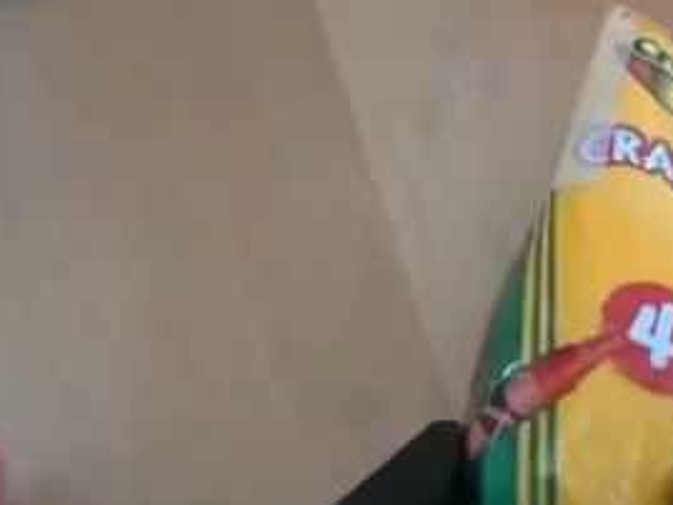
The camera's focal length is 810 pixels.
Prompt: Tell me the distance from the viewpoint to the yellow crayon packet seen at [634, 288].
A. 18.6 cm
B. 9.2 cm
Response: B

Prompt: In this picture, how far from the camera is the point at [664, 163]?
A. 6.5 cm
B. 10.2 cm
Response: B

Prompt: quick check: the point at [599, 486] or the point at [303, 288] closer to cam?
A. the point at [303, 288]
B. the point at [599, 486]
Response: B

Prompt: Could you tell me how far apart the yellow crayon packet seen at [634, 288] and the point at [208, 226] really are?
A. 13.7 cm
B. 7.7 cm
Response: B

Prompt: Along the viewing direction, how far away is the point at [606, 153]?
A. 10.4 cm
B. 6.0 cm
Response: A

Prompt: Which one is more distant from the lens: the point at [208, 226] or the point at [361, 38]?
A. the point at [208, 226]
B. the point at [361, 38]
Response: B

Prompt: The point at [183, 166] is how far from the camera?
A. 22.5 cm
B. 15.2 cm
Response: B

